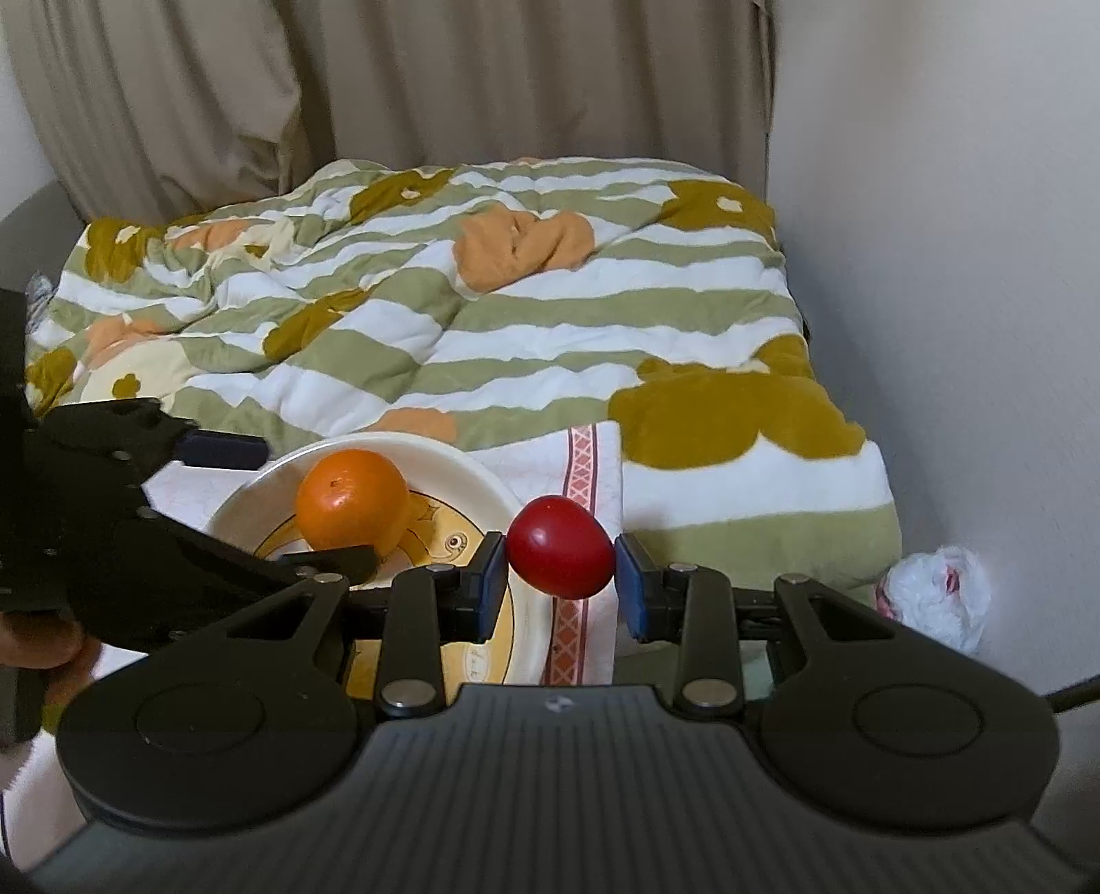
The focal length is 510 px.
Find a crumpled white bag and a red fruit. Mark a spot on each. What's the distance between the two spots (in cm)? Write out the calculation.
Crumpled white bag: at (939, 595), depth ≈ 42.9 cm
Red fruit: at (561, 547), depth ≈ 13.2 cm
Difference across the image ≈ 45.5 cm
Depth difference = 42.9 − 13.2 = 29.7 cm
Total distance = √(difference across the image² + depth difference²) = √(45.5² + 29.7²) = 54.3 cm
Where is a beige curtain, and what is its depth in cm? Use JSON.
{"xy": [413, 90], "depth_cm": 105.3}
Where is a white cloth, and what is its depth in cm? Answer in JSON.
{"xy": [585, 475], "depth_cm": 28.3}
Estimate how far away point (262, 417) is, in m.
0.538
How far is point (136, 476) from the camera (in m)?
0.146
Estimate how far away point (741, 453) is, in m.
0.378
